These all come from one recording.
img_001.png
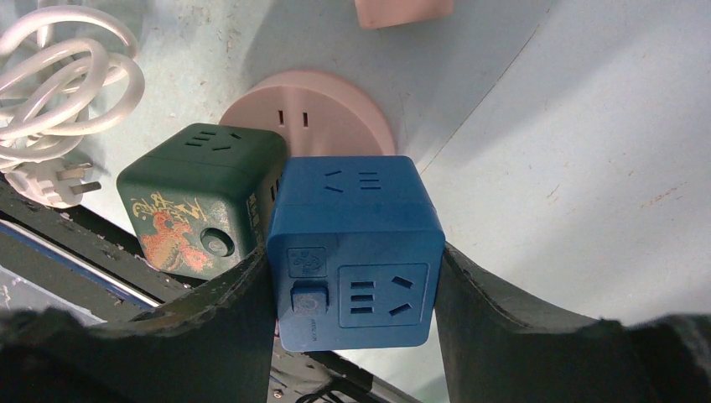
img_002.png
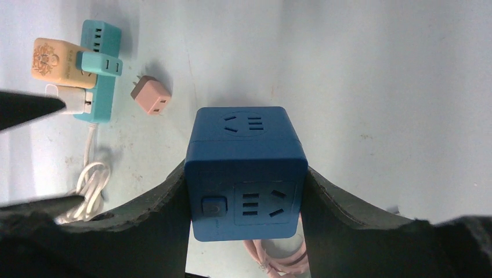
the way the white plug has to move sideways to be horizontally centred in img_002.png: right.
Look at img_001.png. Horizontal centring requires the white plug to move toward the right.
